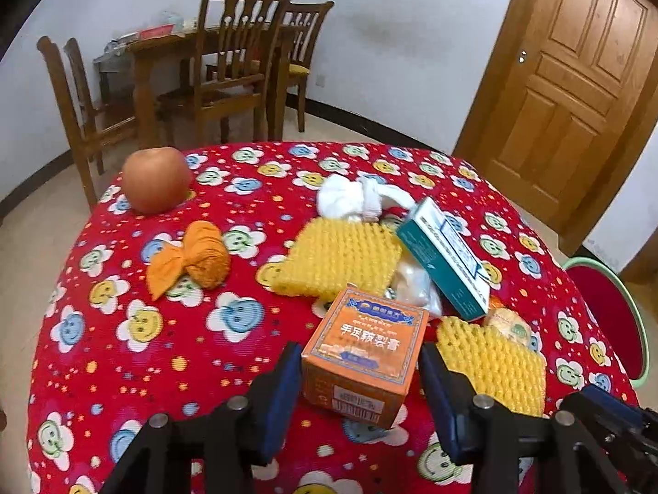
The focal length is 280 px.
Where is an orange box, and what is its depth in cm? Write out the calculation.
Location: (363, 353)
Edge pixels: (310, 339), (413, 374)
Apparent size = sqrt((413 - 310)^2 + (374 - 339)^2) = 109 px
True size: about 4.4 cm
Distance from the camera = focal length * true size / apparent size = 280 * 4.4 / 109 = 11.3 cm
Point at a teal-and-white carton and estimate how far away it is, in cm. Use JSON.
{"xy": [441, 257], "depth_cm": 18.3}
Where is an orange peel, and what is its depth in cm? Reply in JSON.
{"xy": [193, 257], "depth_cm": 16.8}
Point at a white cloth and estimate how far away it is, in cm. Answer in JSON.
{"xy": [354, 197], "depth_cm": 23.3}
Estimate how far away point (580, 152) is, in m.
1.216
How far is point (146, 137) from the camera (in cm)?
73.1
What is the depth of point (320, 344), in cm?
11.2
